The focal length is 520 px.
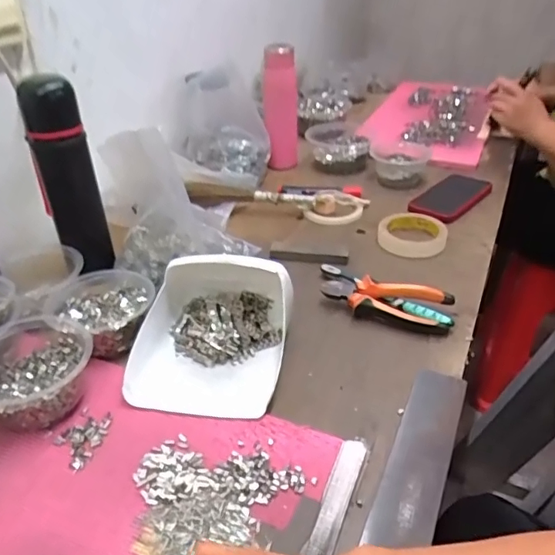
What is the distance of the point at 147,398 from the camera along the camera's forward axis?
0.503m

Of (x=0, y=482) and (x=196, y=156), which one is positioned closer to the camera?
(x=0, y=482)

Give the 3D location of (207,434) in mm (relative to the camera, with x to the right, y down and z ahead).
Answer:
(-63, 143, 473)

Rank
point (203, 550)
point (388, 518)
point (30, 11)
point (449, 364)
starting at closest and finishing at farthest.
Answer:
1. point (203, 550)
2. point (388, 518)
3. point (449, 364)
4. point (30, 11)

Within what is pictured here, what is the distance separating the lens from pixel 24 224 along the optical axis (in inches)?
28.07

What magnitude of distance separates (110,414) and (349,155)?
2.299 feet

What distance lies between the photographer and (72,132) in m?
0.612

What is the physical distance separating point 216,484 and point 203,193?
0.529m

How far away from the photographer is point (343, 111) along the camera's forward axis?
1.185m

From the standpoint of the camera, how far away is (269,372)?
1.734ft

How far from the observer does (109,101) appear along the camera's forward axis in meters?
0.847

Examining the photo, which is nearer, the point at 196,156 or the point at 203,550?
the point at 203,550

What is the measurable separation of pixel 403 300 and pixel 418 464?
0.224 meters

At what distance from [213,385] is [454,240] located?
0.430 m

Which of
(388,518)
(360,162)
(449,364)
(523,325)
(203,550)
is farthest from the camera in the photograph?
(523,325)

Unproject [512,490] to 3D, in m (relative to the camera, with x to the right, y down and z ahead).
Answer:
(0.472, 0.427, 1.043)

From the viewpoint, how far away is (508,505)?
57.6 centimetres

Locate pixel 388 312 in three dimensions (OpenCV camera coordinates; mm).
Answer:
(130, 41, 606)

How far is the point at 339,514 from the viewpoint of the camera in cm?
40.9

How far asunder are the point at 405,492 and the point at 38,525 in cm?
29.3

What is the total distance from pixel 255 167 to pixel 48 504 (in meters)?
0.646

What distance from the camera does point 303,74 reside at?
1270mm
